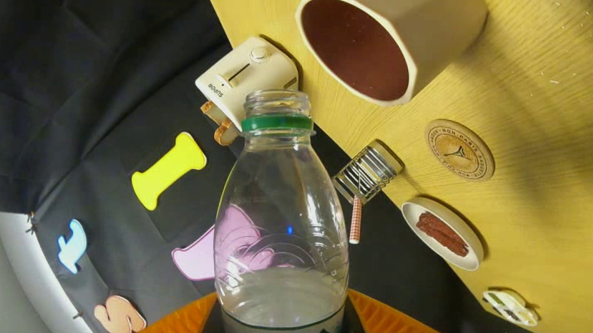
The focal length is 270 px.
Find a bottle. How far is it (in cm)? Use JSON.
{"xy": [281, 255], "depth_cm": 9.8}
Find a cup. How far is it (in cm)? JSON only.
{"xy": [391, 27], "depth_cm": 7.9}
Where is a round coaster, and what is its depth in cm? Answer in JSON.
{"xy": [459, 150], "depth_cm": 26.4}
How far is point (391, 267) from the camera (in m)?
0.640
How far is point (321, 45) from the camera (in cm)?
13.8
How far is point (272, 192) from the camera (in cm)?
10.1
